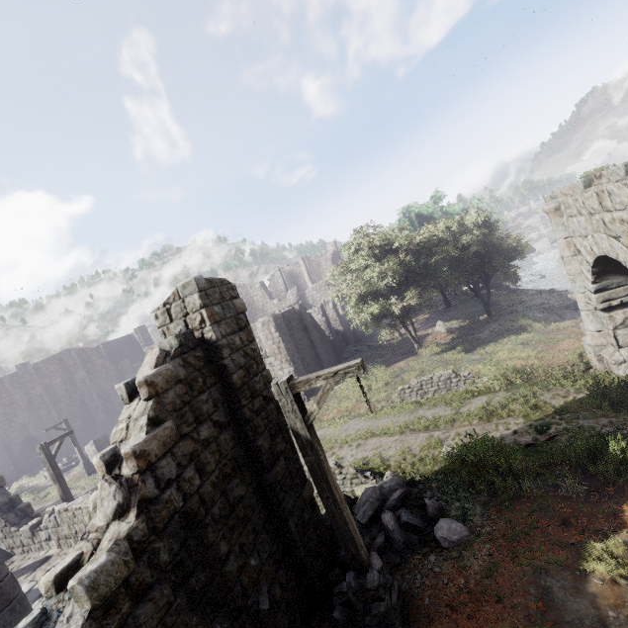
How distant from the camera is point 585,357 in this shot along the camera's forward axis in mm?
11231

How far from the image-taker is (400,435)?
1146 cm

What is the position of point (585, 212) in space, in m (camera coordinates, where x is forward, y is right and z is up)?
(8.46, 7.26, 2.72)

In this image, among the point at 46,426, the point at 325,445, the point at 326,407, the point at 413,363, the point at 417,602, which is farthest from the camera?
the point at 46,426

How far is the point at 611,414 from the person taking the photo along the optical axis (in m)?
8.14

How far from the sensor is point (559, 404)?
31.3 ft

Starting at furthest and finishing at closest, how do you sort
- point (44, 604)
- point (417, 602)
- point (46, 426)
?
point (46, 426)
point (417, 602)
point (44, 604)

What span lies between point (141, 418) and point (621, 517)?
27.6 feet

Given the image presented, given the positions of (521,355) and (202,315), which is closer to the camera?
(202,315)

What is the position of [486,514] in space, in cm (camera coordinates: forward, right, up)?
(693, 376, -440)

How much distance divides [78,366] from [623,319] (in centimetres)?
4983

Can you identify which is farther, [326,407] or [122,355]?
[122,355]

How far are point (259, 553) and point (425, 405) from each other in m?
8.84

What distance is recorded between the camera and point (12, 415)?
35.5m

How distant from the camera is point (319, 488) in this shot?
5284mm

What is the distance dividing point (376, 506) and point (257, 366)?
15.2 feet

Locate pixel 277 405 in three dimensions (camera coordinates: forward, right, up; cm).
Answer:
(749, -87, -218)

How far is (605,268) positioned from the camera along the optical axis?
9120 millimetres

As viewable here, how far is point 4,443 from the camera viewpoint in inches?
1367

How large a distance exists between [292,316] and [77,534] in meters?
15.8

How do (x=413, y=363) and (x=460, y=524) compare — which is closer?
(x=460, y=524)

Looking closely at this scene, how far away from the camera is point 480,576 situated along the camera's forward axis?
576 cm

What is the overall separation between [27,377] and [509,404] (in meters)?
47.8
